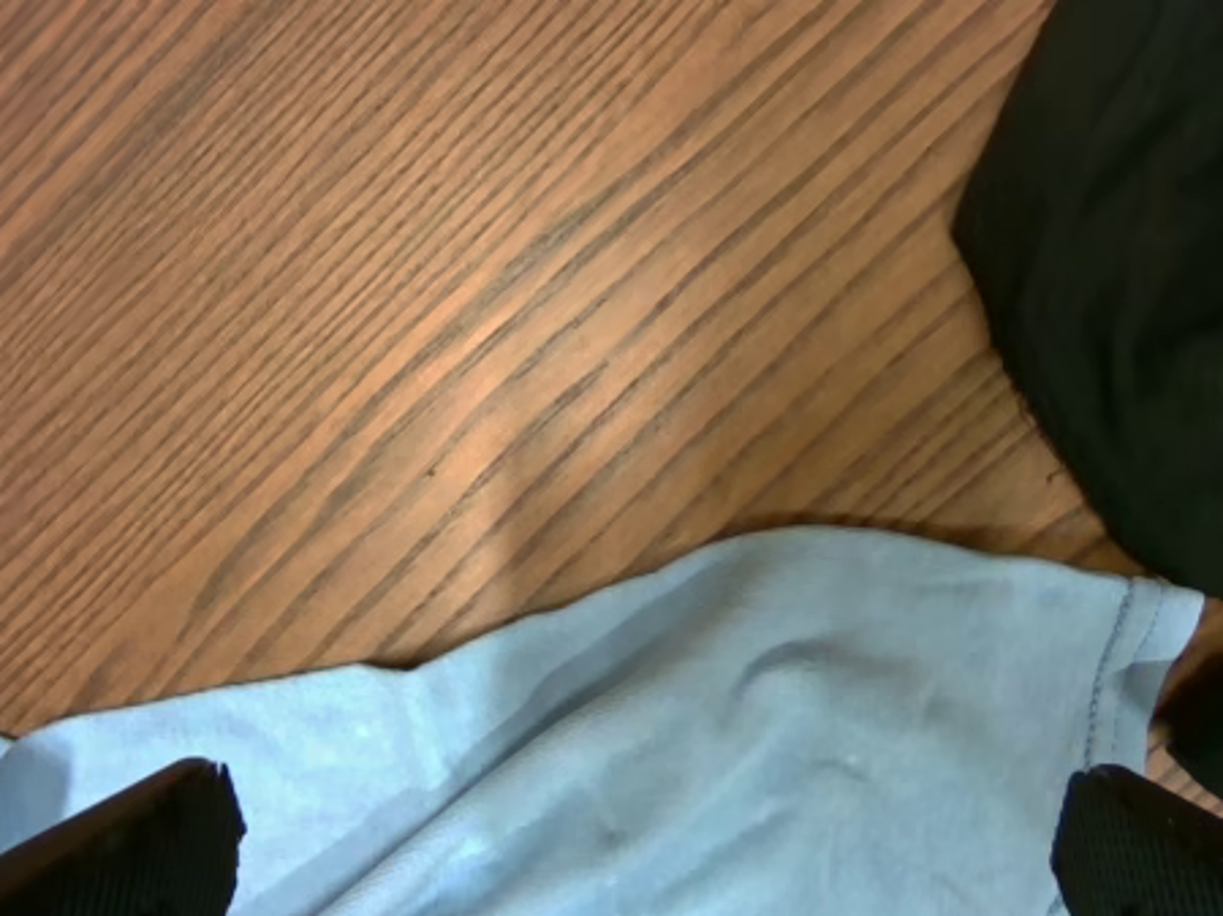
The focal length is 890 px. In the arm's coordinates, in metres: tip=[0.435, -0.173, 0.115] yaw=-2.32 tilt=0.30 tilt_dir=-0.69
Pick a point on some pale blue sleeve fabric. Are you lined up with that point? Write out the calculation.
Pale blue sleeve fabric: at (713, 778)
Where the gripper would land: (659, 567)
Offset right in the image ≈ 0.014 m
Offset up in the image ≈ -0.053 m
Image right, in the arm's axes = (cos(yaw), sin(yaw)) = (cos(-2.32), sin(-2.32)) = (-0.681, -0.732)
Image up, in the arm's axes = (-sin(yaw), cos(yaw)) = (0.732, -0.681)
Move = offset right × image right + offset up × image up = 0.014 × (-0.681, -0.732) + (-0.053) × (0.732, -0.681) = (-0.048, 0.026) m
New position = tip + move = (0.435, -0.173) + (-0.048, 0.026) = (0.387, -0.147) m
Length of the move = √((-0.048)² + 0.026²) = 0.055 m
Lined up (within 0.02 m)? 0.055 ≥ 0.02, so no
